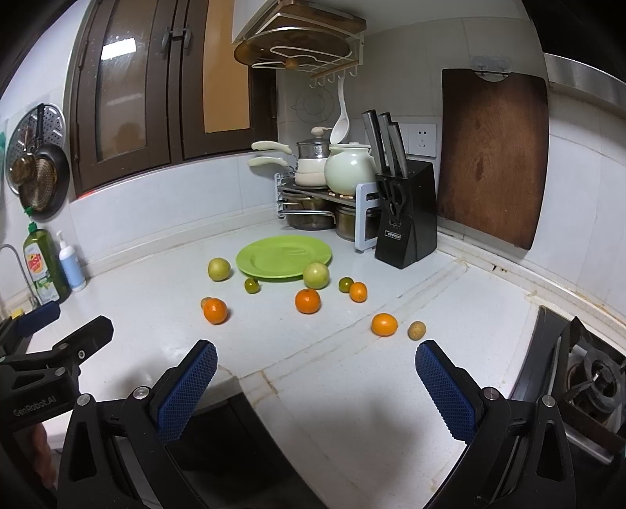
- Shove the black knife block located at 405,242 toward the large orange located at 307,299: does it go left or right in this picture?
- Left
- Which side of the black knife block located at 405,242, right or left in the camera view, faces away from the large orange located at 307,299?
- Right
